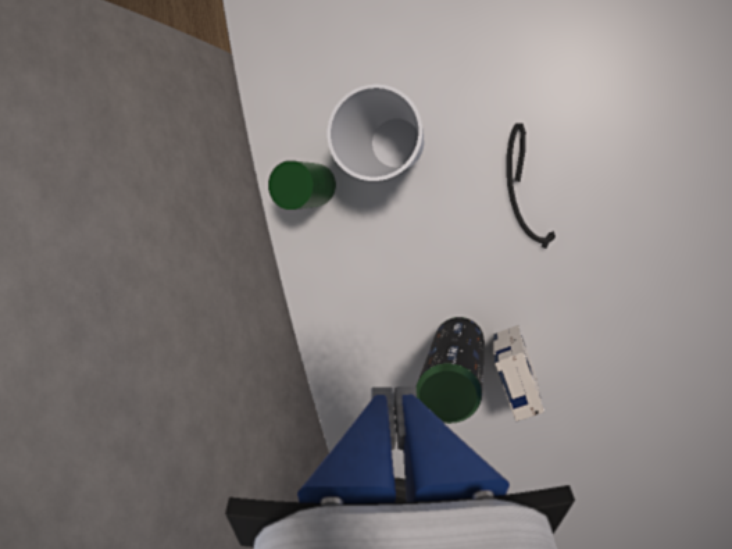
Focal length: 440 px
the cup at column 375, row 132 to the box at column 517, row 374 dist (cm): 27.2
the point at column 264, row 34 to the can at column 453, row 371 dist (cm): 41.4
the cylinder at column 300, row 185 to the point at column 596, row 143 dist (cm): 29.3
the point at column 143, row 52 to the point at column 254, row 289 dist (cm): 62.3
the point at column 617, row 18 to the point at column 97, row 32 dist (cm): 84.3
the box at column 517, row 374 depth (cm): 36.3
